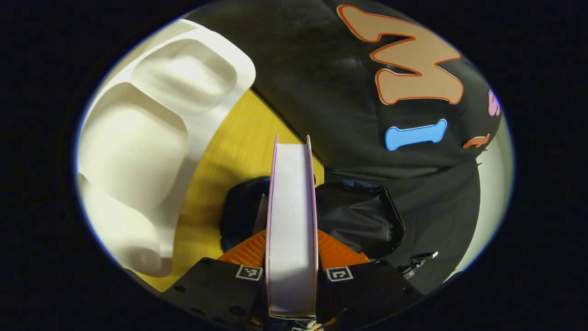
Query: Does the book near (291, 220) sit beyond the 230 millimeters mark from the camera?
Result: no
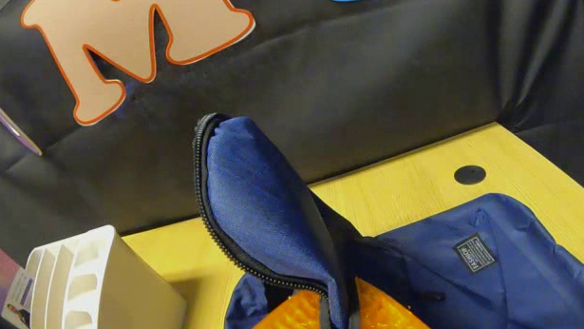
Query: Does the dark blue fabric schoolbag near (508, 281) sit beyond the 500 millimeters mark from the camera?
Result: no
